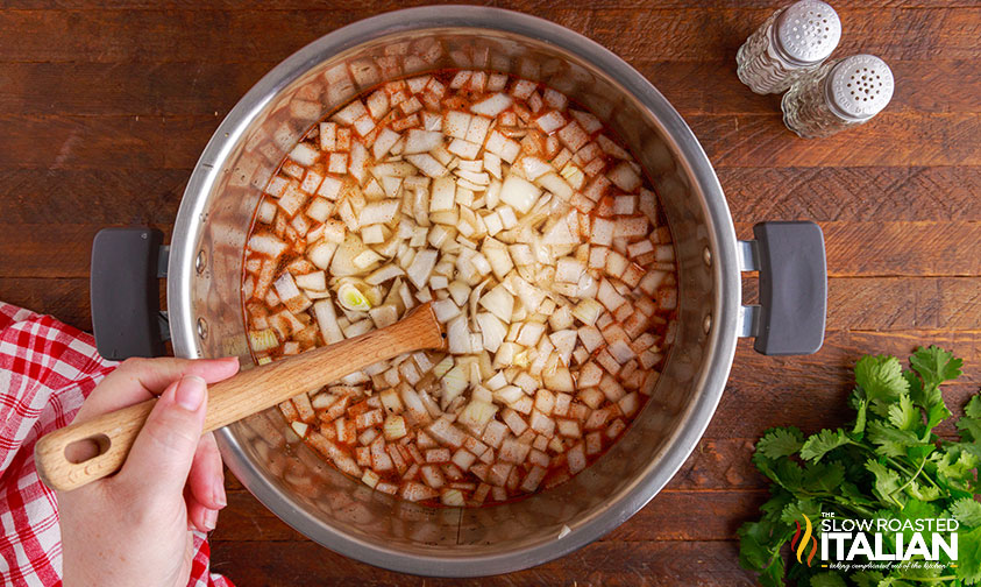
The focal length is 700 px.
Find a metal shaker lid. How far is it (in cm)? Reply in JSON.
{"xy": [859, 86], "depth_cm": 38.6}
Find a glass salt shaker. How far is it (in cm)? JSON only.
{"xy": [838, 96], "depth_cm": 38.5}
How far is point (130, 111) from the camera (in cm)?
42.8
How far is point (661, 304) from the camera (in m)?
0.403
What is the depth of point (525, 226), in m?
0.398
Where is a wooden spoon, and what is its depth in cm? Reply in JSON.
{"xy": [233, 397], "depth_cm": 29.6}
